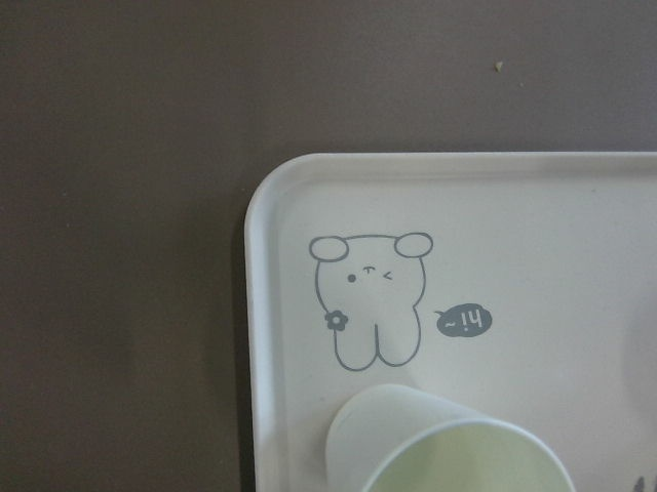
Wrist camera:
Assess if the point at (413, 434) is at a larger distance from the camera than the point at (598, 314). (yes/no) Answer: No.
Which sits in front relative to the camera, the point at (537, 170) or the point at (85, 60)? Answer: That would be the point at (85, 60).
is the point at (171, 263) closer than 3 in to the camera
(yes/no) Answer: No.
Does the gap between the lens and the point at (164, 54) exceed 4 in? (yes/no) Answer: Yes.
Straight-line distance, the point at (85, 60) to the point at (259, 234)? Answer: roughly 4.2 in
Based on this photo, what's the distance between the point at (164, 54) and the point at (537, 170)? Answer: Around 7.4 in.
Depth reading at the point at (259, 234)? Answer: Roughly 8.3 in from the viewpoint.
